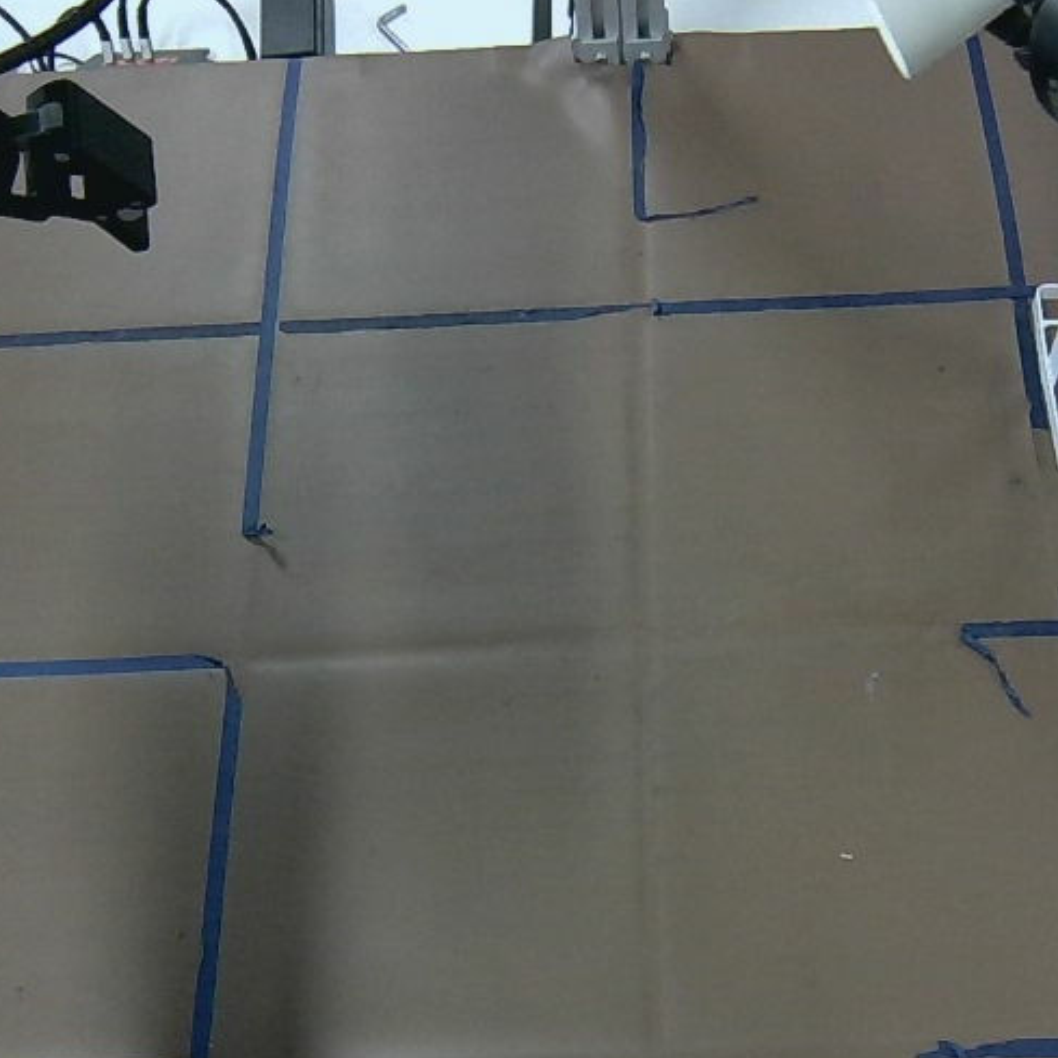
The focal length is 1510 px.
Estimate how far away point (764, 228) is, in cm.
100.3
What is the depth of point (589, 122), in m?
1.048
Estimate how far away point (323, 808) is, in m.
0.857
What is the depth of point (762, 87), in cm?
105.4
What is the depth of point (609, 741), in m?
0.861
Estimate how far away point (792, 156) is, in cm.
103.1
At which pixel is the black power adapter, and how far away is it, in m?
(297, 16), 1.193 m
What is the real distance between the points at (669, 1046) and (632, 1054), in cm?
2.0
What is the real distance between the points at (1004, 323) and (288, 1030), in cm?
60.9
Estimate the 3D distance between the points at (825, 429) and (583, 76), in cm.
32.9
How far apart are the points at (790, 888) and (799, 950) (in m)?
0.035
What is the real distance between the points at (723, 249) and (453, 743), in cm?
38.3
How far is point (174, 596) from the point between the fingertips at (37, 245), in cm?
29.8
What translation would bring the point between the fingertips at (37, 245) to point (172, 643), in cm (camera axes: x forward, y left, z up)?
25.3, 1.7, -16.7
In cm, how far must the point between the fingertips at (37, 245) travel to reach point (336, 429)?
31.7
